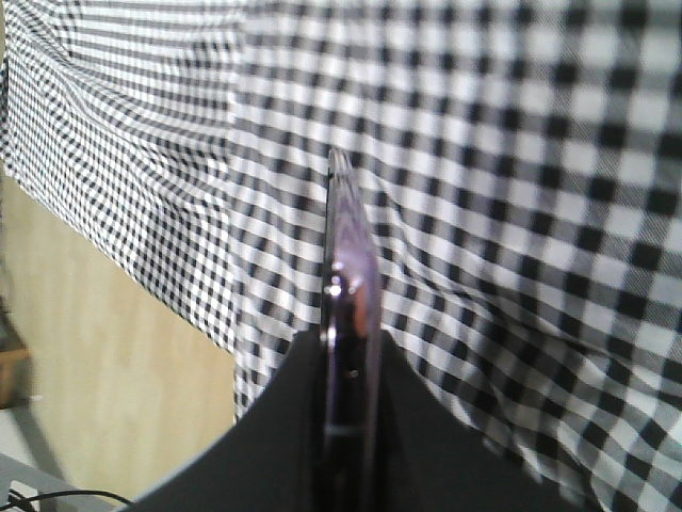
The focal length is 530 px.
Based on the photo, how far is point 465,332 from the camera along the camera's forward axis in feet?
0.992

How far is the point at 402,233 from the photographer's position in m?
0.314

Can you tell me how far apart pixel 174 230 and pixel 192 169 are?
0.096 meters

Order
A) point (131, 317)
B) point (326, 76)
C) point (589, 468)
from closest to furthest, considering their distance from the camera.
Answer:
point (589, 468)
point (326, 76)
point (131, 317)

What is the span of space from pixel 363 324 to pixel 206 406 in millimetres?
1633

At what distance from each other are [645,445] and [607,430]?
1.6cm

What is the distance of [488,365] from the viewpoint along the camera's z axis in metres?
0.292

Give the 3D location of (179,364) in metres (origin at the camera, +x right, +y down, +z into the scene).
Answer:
(-0.533, 0.398, 1.707)

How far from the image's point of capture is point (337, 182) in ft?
0.578

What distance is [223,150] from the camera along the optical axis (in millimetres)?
553

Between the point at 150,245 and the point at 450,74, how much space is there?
0.552 metres

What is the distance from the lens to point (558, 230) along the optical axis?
0.232 meters

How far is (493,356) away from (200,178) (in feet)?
1.381

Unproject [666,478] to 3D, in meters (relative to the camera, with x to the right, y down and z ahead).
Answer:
(0.135, 0.100, 0.224)

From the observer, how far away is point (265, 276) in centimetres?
38.0

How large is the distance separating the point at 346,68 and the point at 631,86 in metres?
0.169

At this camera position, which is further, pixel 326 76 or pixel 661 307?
pixel 326 76

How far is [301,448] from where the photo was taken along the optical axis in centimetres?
7.3

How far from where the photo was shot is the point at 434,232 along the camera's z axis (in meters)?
0.291

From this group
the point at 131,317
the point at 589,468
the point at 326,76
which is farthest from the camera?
the point at 131,317

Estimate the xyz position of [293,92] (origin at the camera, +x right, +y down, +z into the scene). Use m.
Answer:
(-0.034, -0.099, 0.351)

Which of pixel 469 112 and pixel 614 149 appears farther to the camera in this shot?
pixel 469 112

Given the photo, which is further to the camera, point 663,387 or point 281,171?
point 281,171
